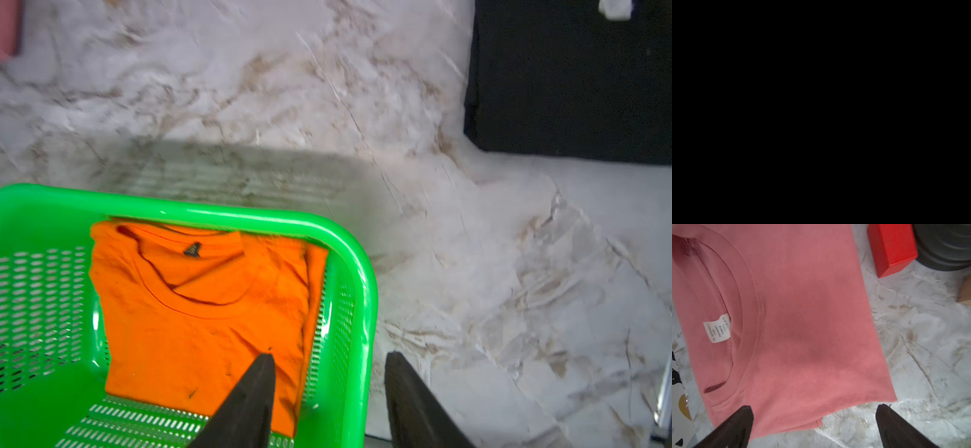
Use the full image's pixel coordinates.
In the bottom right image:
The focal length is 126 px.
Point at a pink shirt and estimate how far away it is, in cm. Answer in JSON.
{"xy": [803, 321], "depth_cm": 14.6}
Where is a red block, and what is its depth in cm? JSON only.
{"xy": [891, 249], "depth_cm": 12.6}
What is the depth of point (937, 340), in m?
0.154
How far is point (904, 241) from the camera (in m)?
0.124
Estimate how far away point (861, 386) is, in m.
0.148
